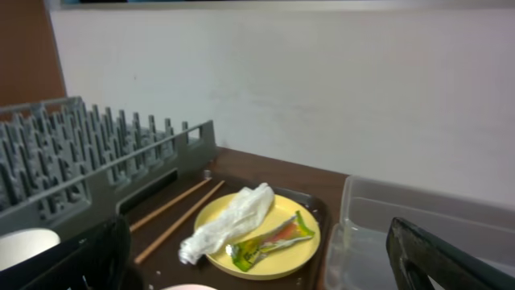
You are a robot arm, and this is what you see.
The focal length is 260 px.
**Question:** If I want the jaws centered on the green-and-yellow wrapper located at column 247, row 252 vertically in the wrist view, how far up or down do I go, in cm? A rough figure will do.
**Answer:** The green-and-yellow wrapper is 20 cm down.

**Question:** How far is the yellow plate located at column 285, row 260 from the fingertips, broken down into sideways, up-down and forward-back, in cm? A rough figure will do.
**Answer:** You'd move 4 cm to the right, 22 cm down and 18 cm forward.

**Question:** please estimate depth for the green-and-yellow wrapper
Report lengths in cm. A rough figure will do.
**Answer:** That's 35 cm.

**Question:** Should you shift left or right to be lined up with the green-and-yellow wrapper?
**Answer:** The answer is left.

